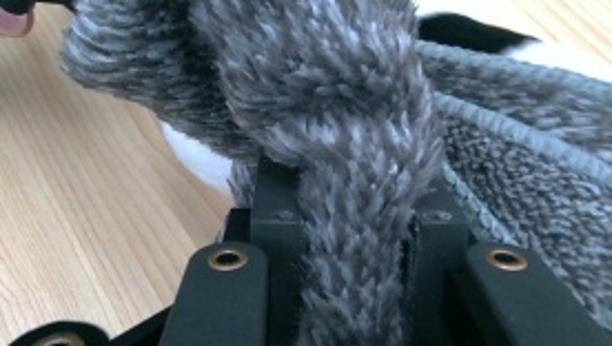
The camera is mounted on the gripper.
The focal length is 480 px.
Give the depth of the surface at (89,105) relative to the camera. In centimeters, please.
approximately 26.9 centimeters
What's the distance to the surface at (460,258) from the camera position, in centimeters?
approximately 7.6 centimeters
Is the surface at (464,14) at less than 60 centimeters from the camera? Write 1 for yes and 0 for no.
1
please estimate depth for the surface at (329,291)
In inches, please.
approximately 3.0 inches
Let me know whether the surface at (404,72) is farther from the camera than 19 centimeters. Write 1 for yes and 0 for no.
0
